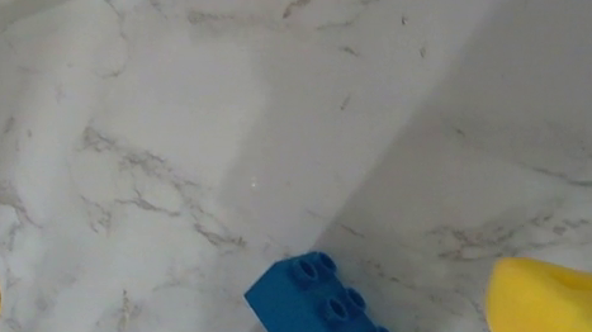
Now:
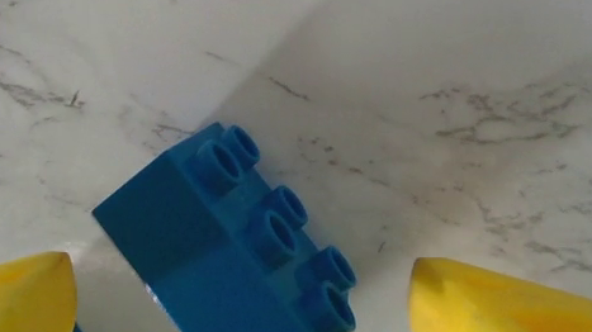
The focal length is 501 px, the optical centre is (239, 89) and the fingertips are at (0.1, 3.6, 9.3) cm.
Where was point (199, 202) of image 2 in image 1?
[292, 291]
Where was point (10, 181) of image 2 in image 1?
[207, 290]
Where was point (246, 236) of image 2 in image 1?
[318, 310]
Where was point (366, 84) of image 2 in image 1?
[394, 226]
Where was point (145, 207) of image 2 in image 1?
[268, 293]
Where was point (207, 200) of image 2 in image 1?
[297, 291]
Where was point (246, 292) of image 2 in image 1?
out of view
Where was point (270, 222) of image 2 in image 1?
[329, 302]
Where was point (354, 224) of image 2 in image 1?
[397, 314]
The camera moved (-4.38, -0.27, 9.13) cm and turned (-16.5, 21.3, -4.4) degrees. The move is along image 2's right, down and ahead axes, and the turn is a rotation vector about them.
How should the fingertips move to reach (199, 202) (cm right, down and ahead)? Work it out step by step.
Same point in image 1: (292, 291)
Lens distortion: small
With the camera's turn undone = (292, 291) rotated by (16.5, -21.3, 4.4) degrees = (94, 136)
Parallax in x = 94 - 199 = -105 px
Pixels from centre = 94 - 239 = -145 px
Depth = (focal length × move right - pixels from centre × move ahead) / parallax = (501 × (-4.38) - (-145) × 9.13) / (-105) = (-2194.38 - (-1323.85)) / (-105) = -870.53 / (-105) = 8.3 cm
Right of the camera = (x - centre x) × depth / focal length = (199 - 239) × 8.3 / 501 = -0.7 cm
Down from the camera = (y - centre y) × depth / focal length = (202 - 89) × 8.3 / 501 = 1.9 cm
From the fingertips = (right, down, depth) - fingertips = (-0.7, 1.9, 8.3) - (0.1, 3.6, 9.3) = (-0.8, -1.7, -1.0) cm
Would closing now pinch that exact spot? no
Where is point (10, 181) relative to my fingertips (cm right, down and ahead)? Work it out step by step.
Same point in image 1: (207, 290)
Lens distortion: small
With the camera's turn undone = (207, 290) rotated by (16.5, -21.3, 4.4) degrees = (4, 136)
Parallax in y = 136 - 181 = -45 px
Pixels from centre = 136 - 89 = 47 px
Depth = (focal length × move down - pixels from centre × move ahead) / parallax = (501 × (-0.27) - 47 × 9.13) / (-45) = (-135.27 - 429.11) / (-45) = -564.38 / (-45) = 12.5 cm
Right of the camera = (x - centre x) × depth / focal length = (10 - 239) × 12.5 / 501 = -5.7 cm
Down from the camera = (y - centre y) × depth / focal length = (181 - 89) × 12.5 / 501 = 2.3 cm
From the fingertips = (right, down, depth) - fingertips = (-5.7, 2.3, 12.5) - (0.1, 3.6, 9.3) = (-5.8, -1.3, 3.2) cm
Would closing now pinch that exact spot? no
